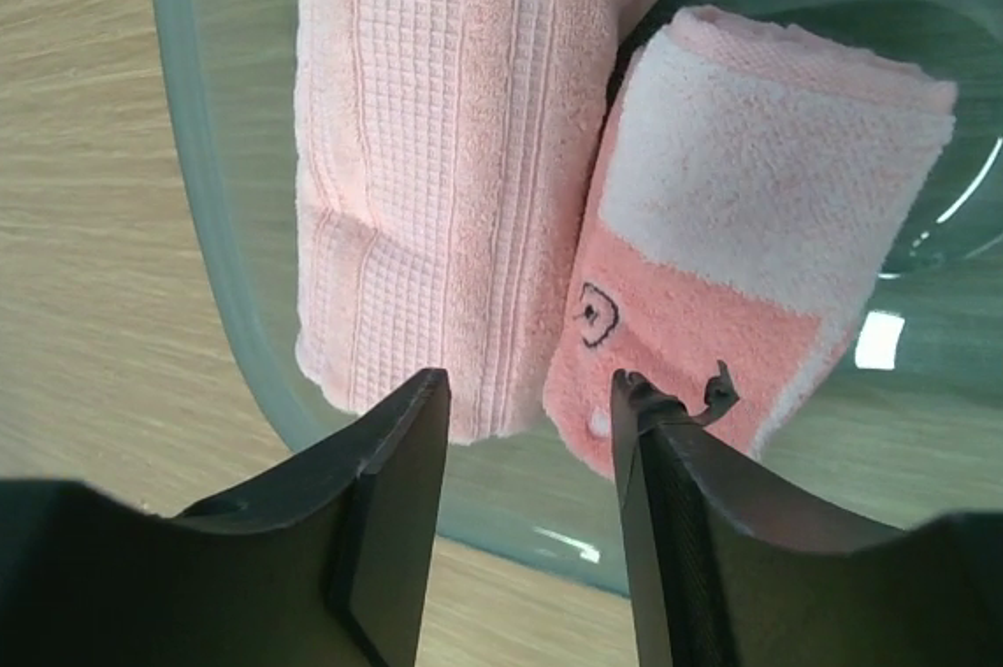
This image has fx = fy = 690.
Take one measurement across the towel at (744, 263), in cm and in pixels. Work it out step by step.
Actual span ≈ 7.6 cm
Edges: (590, 191), (857, 316)
Span in pixels = √((857 - 590)² + (316 - 191)²) = 295 px
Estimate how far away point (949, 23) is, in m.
0.184
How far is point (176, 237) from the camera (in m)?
0.418
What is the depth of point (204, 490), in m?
0.488
